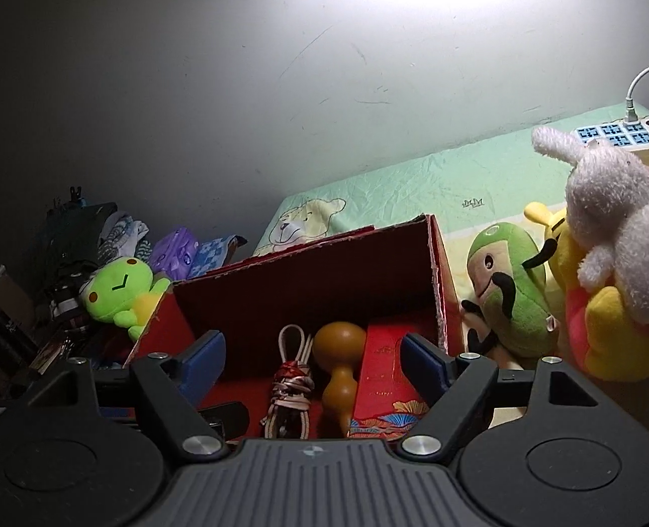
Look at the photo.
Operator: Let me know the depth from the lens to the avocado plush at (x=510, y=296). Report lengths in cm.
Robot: 26.3 cm
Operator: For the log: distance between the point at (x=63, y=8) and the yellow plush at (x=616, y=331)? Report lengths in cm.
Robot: 106.4 cm
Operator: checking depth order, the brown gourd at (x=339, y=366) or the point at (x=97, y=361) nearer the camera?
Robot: the brown gourd at (x=339, y=366)
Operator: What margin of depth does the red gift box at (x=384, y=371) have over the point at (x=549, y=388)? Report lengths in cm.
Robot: 22.7 cm
